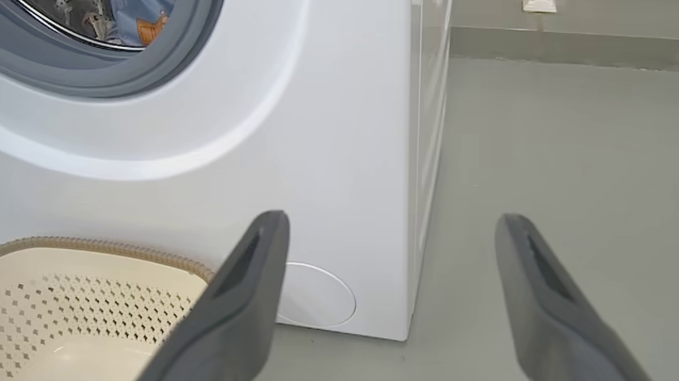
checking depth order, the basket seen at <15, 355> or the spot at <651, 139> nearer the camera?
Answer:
The basket seen at <15, 355>
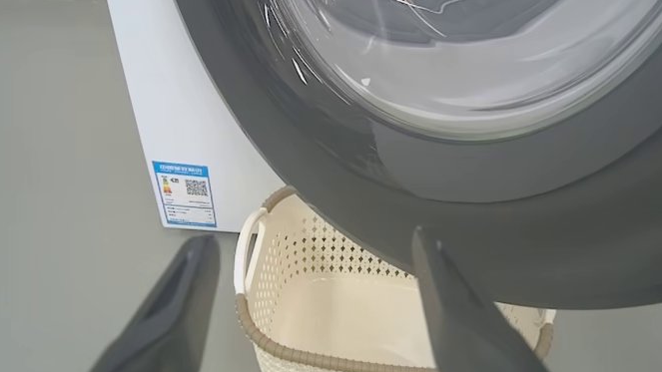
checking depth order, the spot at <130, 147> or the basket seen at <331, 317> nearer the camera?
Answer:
The basket seen at <331, 317>
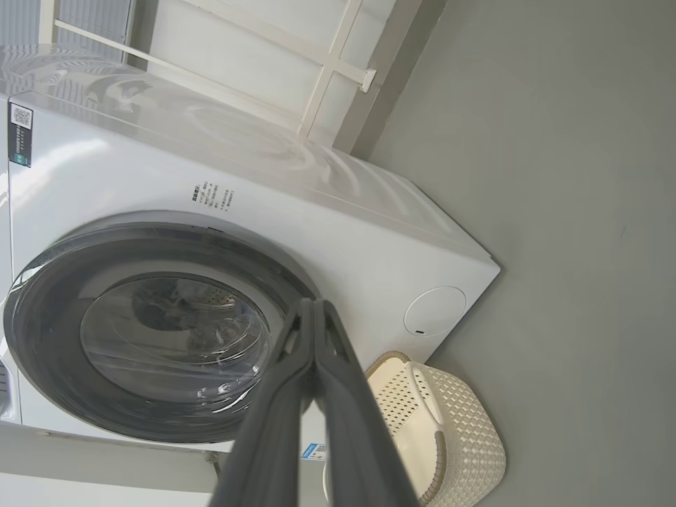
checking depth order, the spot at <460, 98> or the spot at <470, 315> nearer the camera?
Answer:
The spot at <470, 315>
